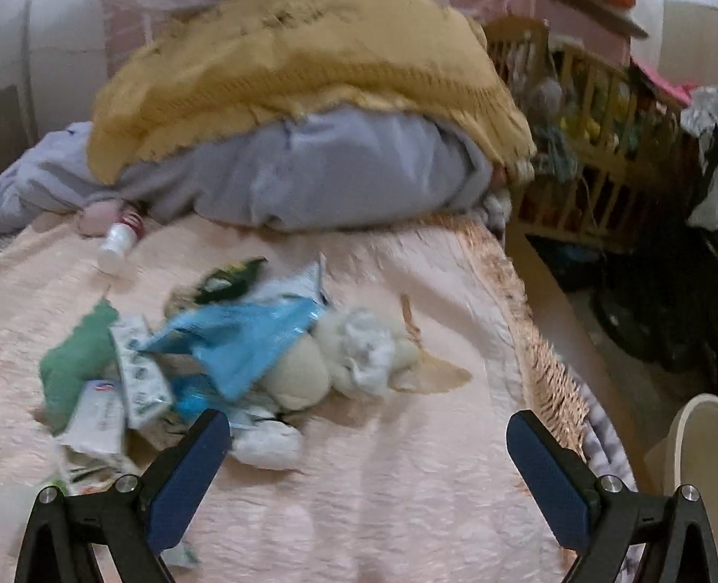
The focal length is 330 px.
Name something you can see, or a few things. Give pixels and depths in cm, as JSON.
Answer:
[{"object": "wooden crib", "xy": [590, 117], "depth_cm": 67.7}]

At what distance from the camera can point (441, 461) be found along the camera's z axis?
18.1 centimetres

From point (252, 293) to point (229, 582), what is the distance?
0.23 m

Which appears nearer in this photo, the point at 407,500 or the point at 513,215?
the point at 407,500

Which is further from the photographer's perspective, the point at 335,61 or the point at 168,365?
the point at 335,61

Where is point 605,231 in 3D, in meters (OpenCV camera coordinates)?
(0.852, -0.228, 0.901)

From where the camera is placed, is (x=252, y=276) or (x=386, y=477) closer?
(x=386, y=477)

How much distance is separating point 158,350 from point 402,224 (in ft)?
0.93

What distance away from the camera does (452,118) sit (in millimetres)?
324

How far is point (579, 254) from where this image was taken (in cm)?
95.4

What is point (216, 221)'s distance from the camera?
0.42 meters

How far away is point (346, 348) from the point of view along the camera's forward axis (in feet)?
0.72

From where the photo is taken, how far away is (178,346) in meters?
0.20

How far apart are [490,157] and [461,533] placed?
355 mm

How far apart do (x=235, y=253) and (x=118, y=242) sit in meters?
0.18

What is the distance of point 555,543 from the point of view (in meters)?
0.12

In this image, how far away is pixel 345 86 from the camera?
31.3cm

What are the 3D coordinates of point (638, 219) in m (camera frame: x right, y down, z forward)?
(1.000, -0.287, 0.850)
